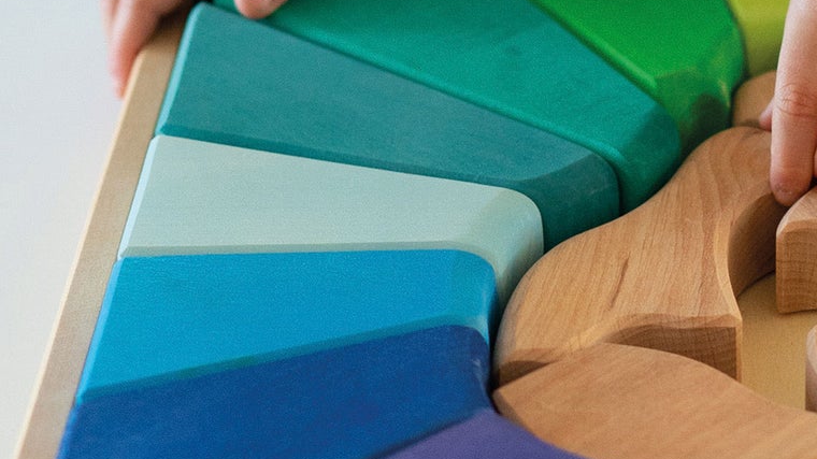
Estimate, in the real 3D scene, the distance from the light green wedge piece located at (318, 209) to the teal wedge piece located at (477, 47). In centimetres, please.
8.4
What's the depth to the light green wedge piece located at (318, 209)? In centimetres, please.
69.4
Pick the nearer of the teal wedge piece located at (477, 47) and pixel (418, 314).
pixel (418, 314)
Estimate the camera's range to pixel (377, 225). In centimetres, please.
68.9
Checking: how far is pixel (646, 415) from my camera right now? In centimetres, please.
65.0
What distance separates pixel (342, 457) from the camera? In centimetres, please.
62.4
